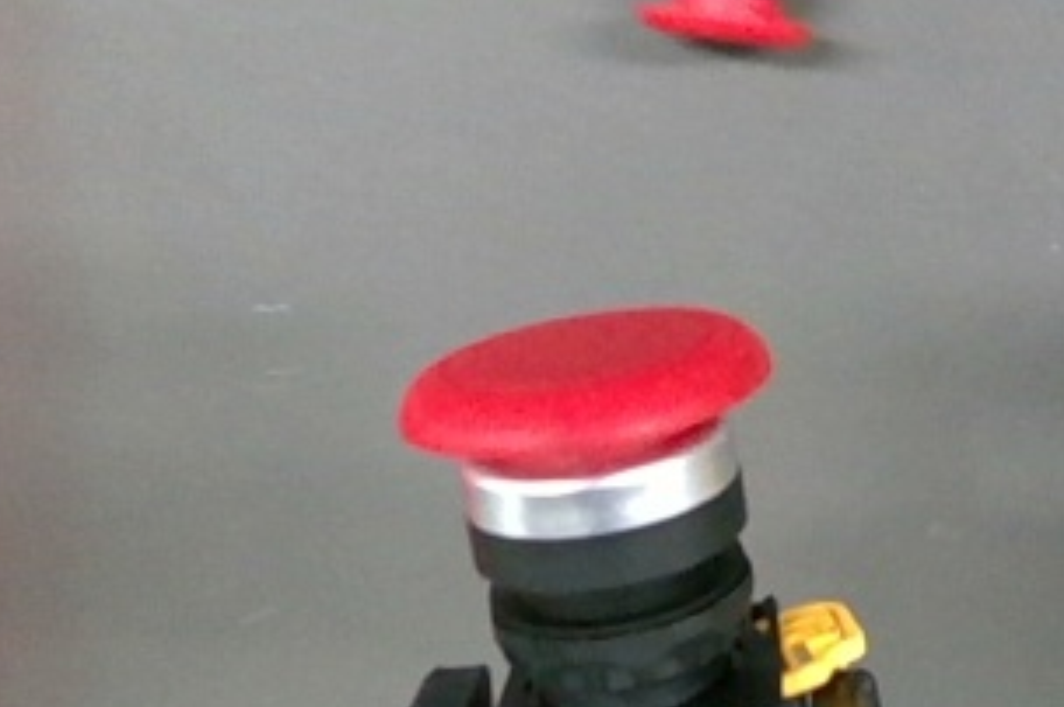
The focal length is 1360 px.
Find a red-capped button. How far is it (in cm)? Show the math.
Location: (568, 397)
Endpoints: (399, 422), (767, 369)
Size in the image = sqrt((767 - 399)^2 + (422 - 369)^2) = 372 px
Real size ≈ 4.0 cm
Depth = focal length * real size / size in the image = 1360 * 4.0 / 372 = 14.6 cm
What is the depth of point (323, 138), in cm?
32.4
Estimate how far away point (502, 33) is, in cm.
31.7
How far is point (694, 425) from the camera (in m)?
0.14
